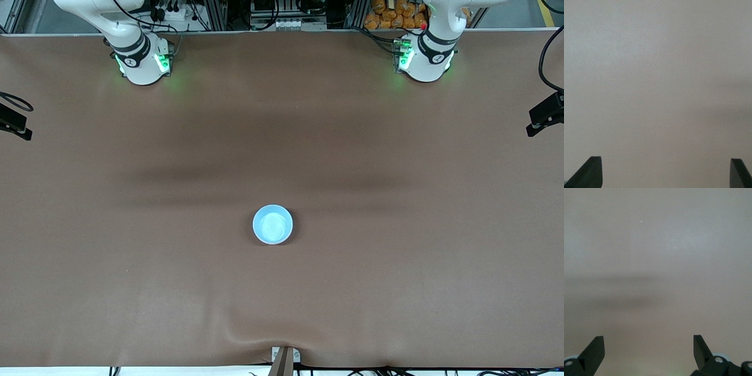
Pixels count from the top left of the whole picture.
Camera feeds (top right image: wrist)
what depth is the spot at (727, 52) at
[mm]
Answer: 596mm
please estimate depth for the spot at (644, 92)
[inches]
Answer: 25.1in
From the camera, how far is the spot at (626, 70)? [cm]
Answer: 63.3cm
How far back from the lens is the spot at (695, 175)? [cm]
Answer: 65.6cm
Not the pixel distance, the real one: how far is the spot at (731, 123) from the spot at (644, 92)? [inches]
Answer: 10.6in
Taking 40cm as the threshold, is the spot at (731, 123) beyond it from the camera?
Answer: yes
